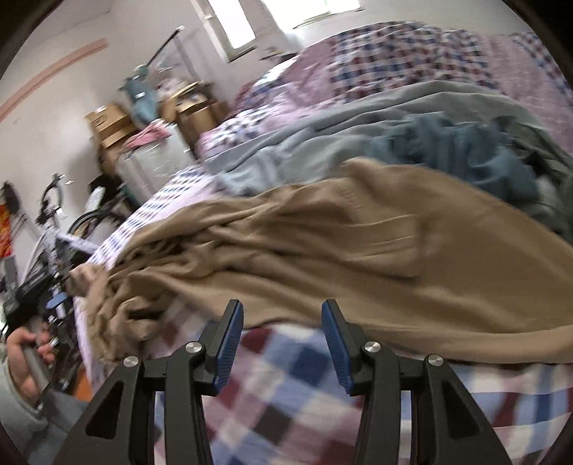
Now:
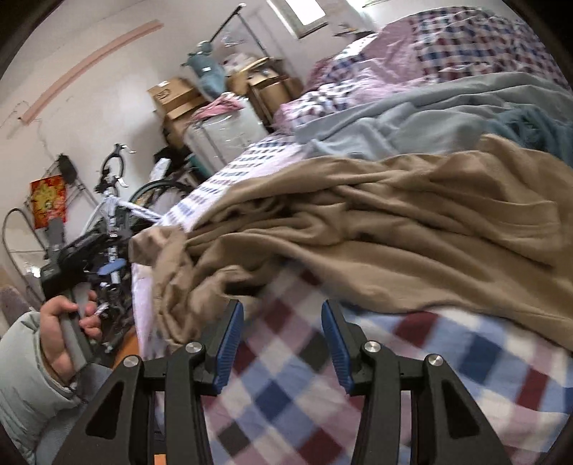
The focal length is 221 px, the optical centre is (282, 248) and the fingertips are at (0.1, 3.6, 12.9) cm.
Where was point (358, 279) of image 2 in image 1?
[217, 303]
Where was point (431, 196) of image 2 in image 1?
[285, 228]
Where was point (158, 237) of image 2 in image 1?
[88, 274]
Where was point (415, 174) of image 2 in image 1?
[267, 211]
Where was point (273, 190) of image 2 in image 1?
[162, 235]
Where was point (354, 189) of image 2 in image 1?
[222, 228]
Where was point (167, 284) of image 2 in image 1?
[96, 314]
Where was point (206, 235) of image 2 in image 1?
[122, 272]
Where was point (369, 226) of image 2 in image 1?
[232, 259]
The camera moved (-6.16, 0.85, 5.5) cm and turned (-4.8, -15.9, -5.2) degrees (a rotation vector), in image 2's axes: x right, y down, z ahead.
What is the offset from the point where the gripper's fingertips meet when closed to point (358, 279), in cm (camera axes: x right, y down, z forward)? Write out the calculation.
Same point in image 1: (217, 303)
Lens distortion: too large to triangulate
Depth by eye ≈ 14.7 cm
Right of the camera ≈ 5.3 cm
Down from the camera ≈ 2.2 cm
From the fingertips = (right, down, depth) - fingertips = (5.3, 2.2, 14.7) - (0.1, 3.6, 12.9) = (5.2, -1.4, 1.8) cm
Is that point where the fingertips would close? no
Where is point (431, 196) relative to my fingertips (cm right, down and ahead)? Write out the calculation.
Same point in image 1: (285, 228)
Lens distortion: too large to triangulate
Depth by eye ≈ 14.7 cm
Right of the camera ≈ 12.2 cm
Down from the camera ≈ -4.2 cm
From the fingertips = (right, down, depth) - fingertips = (12.2, -4.2, 14.7) - (0.1, 3.6, 12.9) = (12.1, -7.8, 1.8) cm
Is that point where the fingertips would close? no
